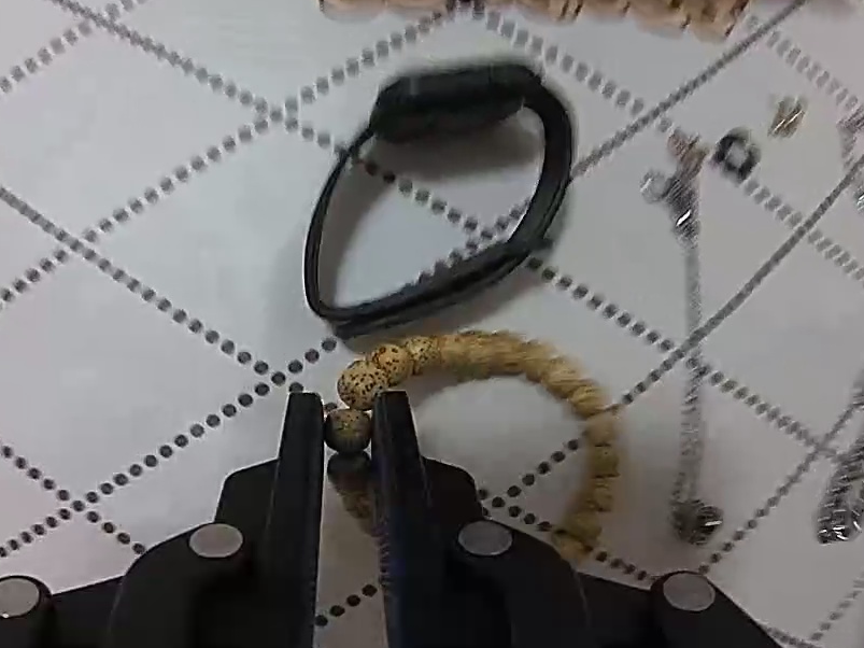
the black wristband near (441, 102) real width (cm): 5
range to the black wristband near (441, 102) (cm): 14
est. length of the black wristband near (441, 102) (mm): 76
